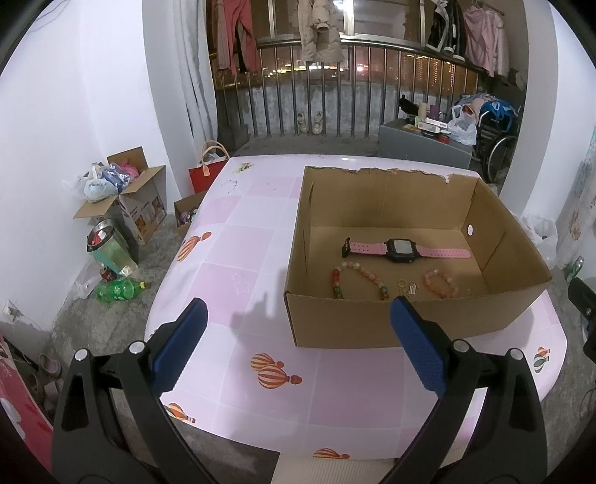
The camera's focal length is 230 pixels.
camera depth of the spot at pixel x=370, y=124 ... 2.041 m
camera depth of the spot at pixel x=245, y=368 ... 0.226 m
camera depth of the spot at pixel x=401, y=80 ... 1.651 m
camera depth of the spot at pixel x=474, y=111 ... 1.107 m
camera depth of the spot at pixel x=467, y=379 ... 0.046 m
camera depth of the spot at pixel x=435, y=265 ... 0.312 m
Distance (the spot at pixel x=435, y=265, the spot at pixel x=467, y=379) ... 0.310 m
